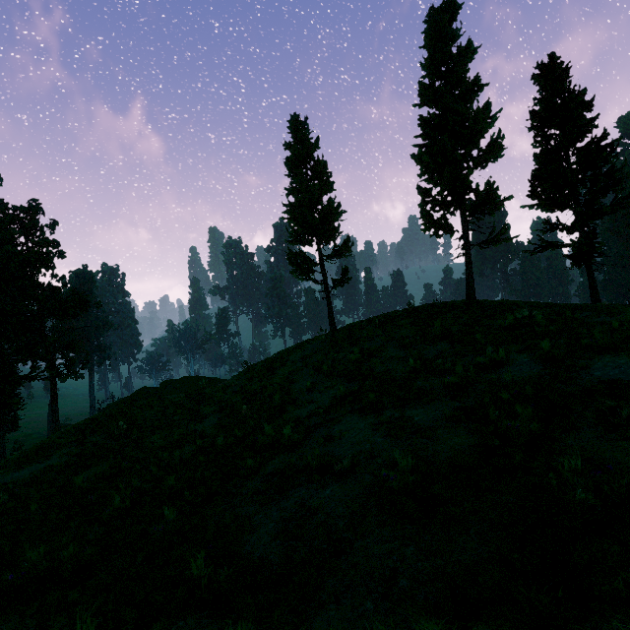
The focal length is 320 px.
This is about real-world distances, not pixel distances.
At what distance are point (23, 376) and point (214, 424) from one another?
1643 inches

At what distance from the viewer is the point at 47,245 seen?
119 ft

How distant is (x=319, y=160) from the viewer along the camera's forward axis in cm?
2353

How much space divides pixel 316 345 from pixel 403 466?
1427 cm

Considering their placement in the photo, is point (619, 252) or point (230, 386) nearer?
point (230, 386)

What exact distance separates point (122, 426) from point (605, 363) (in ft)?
57.8

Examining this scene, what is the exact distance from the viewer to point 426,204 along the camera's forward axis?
17828 mm

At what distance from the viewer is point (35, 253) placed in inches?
1352

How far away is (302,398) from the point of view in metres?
12.8

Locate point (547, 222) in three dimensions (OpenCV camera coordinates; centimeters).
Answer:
(1583, -626, 2142)

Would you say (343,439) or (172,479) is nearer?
(343,439)

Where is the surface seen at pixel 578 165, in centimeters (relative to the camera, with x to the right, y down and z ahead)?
(1536, -870, 1838)

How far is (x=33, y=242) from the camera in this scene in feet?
114

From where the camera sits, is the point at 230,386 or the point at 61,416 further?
the point at 61,416

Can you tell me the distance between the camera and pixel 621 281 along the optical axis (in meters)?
76.6

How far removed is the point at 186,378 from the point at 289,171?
58.3ft

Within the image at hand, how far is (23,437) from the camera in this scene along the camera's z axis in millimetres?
62219

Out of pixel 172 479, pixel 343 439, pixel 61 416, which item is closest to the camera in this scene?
pixel 343 439

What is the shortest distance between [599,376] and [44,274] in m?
48.7

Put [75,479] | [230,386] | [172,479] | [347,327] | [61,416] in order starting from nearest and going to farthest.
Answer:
[172,479] → [75,479] → [347,327] → [230,386] → [61,416]

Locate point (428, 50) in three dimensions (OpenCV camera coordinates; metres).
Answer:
(6.19, -14.38, 17.14)

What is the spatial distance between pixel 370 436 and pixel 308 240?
18157mm

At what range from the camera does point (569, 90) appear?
18875mm
